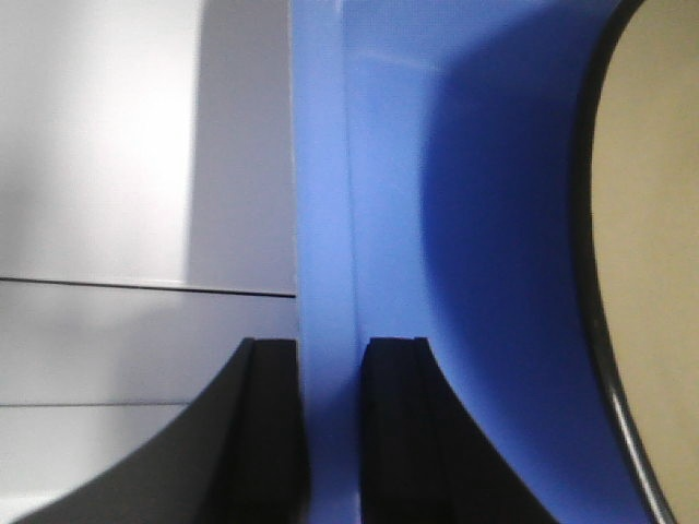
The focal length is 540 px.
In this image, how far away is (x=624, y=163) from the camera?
163 mm

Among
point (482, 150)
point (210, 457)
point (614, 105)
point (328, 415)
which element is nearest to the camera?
point (210, 457)

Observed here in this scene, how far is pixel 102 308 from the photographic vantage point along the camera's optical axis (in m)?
0.19

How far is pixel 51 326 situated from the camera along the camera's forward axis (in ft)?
0.60

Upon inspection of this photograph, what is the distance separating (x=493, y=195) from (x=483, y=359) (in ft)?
0.20

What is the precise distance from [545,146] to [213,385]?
0.18 m

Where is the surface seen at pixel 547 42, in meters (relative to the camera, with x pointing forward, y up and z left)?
(0.210, 0.075, -0.082)

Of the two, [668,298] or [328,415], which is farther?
[668,298]

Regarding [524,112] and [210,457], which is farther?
[524,112]

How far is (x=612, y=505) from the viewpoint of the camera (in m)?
0.17

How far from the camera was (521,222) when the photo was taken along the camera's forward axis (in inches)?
8.13

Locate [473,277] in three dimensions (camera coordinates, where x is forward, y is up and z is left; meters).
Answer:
(0.196, -0.015, -0.050)

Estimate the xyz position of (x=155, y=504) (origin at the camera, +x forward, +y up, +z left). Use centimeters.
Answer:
(6.0, -2.9, 2.0)

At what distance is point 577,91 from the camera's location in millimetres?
227

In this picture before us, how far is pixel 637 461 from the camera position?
10.0 centimetres

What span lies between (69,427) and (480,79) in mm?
192

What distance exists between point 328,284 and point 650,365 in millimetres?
108

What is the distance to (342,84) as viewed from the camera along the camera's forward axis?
123mm

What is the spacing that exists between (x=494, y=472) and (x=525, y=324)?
0.14 m

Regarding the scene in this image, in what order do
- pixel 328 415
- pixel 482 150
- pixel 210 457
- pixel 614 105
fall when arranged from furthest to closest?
pixel 482 150
pixel 614 105
pixel 328 415
pixel 210 457

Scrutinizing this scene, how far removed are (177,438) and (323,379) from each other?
31 millimetres

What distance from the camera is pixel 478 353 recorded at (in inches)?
7.44

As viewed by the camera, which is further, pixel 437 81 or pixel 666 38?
pixel 437 81
